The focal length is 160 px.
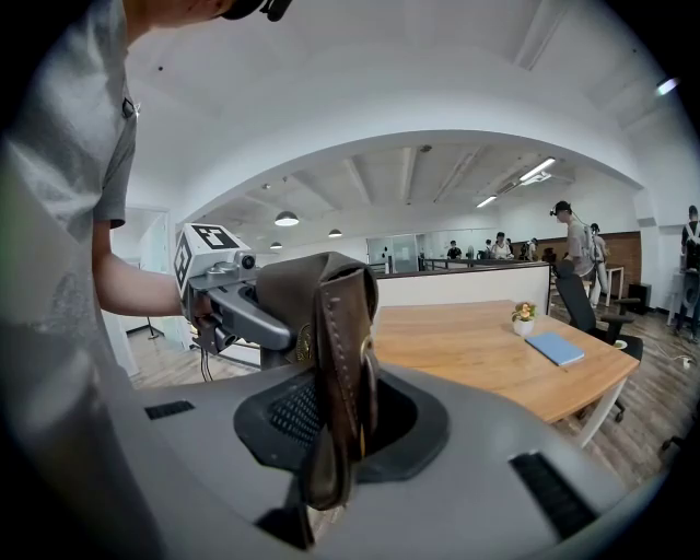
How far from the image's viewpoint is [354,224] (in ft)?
21.738

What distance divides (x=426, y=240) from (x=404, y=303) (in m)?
5.966

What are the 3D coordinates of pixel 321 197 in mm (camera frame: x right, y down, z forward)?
(-1007, -2723, 5181)

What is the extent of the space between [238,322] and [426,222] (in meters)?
7.168

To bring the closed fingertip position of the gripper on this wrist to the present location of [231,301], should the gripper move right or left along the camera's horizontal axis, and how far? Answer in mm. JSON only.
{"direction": "left", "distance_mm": 116}

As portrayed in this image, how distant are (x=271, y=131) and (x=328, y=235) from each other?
5381mm

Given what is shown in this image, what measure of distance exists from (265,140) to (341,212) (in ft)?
17.607

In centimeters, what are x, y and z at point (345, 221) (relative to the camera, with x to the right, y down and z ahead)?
(-24.7, -236.6, 664.8)

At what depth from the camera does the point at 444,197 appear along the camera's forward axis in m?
5.579

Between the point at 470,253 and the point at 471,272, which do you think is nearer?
the point at 471,272

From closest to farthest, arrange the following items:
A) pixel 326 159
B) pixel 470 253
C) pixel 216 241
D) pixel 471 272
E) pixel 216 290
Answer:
pixel 216 290 → pixel 216 241 → pixel 471 272 → pixel 326 159 → pixel 470 253

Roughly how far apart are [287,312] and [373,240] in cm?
687.3

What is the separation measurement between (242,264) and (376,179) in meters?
5.685

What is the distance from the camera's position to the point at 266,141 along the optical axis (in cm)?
139.8

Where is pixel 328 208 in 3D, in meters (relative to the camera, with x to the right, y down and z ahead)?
(-0.868, -2.726, 6.109)

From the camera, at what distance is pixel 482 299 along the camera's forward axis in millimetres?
1064

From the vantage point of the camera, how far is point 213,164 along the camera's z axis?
5.352 ft

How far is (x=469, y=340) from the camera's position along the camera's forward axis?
592 millimetres

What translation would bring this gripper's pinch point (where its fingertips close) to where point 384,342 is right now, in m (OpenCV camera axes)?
(0.156, 0.235, 0.595)

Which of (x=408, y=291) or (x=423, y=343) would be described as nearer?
(x=423, y=343)

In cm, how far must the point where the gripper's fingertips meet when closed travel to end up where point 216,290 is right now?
15.4

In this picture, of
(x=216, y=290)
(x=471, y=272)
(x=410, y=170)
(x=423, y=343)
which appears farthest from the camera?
(x=410, y=170)

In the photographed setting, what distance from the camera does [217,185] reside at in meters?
1.650

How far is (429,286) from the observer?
116.6 cm

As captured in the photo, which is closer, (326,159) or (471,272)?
(471,272)

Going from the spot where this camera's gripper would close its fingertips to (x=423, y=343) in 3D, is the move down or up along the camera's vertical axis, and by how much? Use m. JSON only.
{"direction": "down", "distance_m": 0.225}

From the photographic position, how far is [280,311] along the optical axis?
0.138 meters
